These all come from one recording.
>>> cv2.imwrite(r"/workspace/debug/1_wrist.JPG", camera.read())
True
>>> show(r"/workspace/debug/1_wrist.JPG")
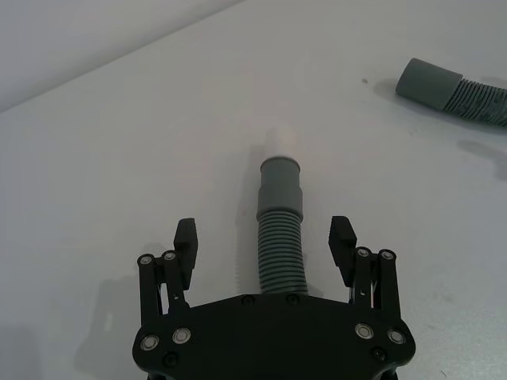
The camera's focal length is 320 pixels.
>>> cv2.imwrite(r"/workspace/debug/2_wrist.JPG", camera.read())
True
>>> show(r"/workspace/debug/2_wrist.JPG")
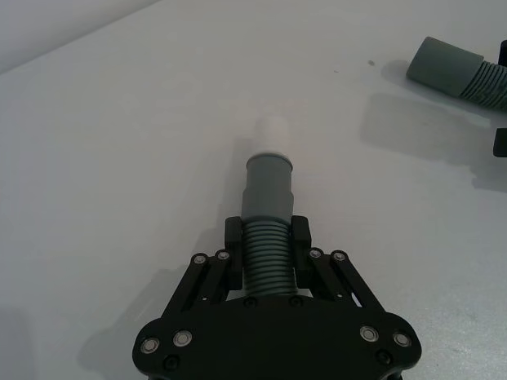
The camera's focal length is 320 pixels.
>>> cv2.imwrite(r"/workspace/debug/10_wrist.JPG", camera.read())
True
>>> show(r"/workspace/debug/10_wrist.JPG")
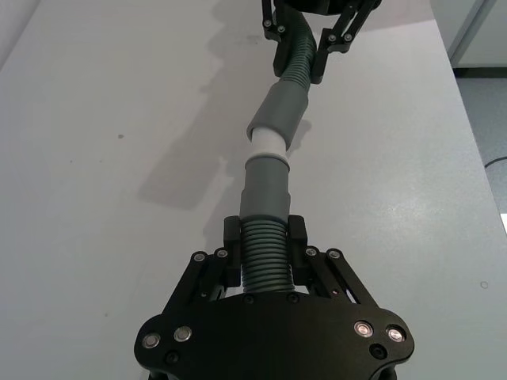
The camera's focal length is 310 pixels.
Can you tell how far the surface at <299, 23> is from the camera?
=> around 21.1 centimeters
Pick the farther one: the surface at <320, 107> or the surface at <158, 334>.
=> the surface at <320, 107>
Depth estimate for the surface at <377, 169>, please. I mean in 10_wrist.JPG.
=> around 26.4 centimeters
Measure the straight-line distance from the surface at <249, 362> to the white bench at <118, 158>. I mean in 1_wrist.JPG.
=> around 19.4 centimeters
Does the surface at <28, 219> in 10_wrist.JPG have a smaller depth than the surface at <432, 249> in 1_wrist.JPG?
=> no
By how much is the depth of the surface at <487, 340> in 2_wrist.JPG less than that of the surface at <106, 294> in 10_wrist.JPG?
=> 6.3 centimeters
